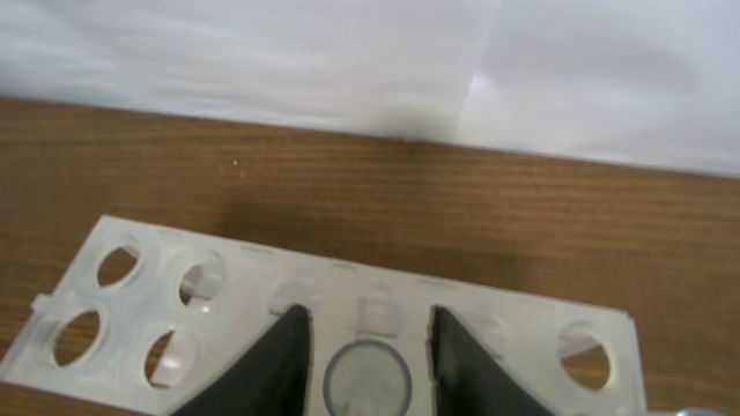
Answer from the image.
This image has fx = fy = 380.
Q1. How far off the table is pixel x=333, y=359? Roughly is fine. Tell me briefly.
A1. Its height is 9 centimetres.

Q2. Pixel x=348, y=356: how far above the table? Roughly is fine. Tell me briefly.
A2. Its height is 9 centimetres.

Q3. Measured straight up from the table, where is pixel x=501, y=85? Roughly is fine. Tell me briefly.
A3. It's 6 centimetres up.

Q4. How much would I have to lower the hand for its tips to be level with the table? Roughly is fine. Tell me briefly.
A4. The drop is 11 centimetres.

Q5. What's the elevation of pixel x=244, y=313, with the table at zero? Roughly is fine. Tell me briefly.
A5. It's 9 centimetres up.

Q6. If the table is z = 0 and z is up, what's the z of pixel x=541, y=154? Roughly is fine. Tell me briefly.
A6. Its height is 0 centimetres.

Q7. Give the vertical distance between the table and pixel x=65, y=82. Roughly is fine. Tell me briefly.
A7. It's 2 centimetres up.

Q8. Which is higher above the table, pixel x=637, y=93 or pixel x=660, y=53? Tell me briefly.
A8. It's pixel x=660, y=53.

